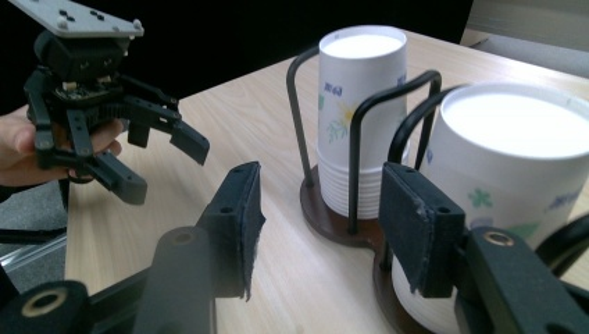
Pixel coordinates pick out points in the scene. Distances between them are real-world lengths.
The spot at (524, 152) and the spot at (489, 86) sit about 2 inches from each other.
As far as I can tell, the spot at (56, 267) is 43 inches from the camera.
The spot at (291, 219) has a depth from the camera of 11 inches.
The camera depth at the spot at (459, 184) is 5 inches.
